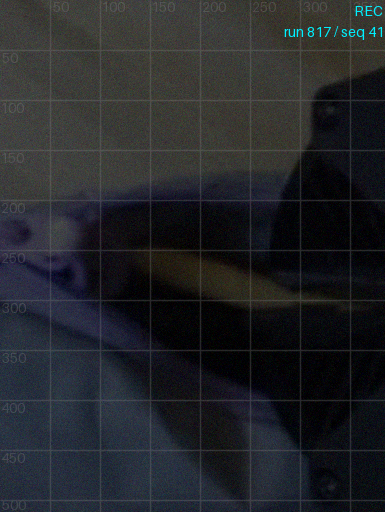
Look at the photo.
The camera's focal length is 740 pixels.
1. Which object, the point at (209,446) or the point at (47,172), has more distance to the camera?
The point at (47,172) is the more distant one.
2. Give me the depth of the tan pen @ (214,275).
It's roughly 7.3 inches from the lens.
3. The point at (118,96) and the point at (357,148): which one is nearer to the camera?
The closer one is the point at (357,148).
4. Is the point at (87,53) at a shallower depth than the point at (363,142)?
no
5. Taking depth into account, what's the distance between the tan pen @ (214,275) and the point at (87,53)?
About 8.2 inches apart.
